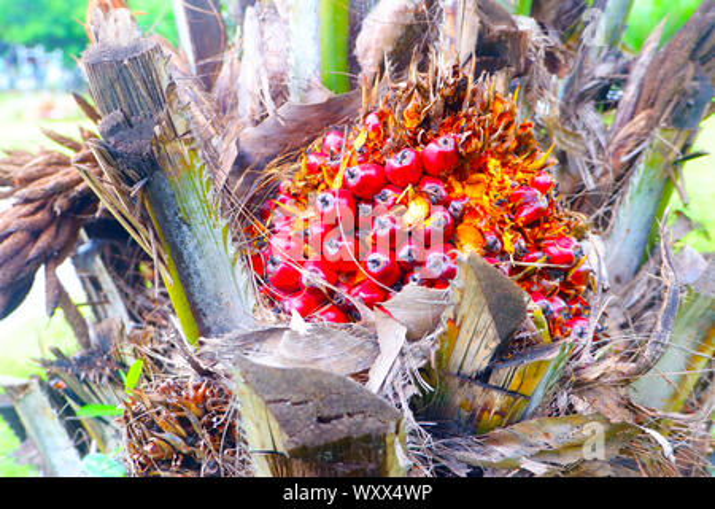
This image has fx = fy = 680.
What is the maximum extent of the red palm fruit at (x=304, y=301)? 36 millimeters.
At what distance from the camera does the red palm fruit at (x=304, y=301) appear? 567 millimeters.
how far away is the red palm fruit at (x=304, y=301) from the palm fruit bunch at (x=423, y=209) 126 millimeters.
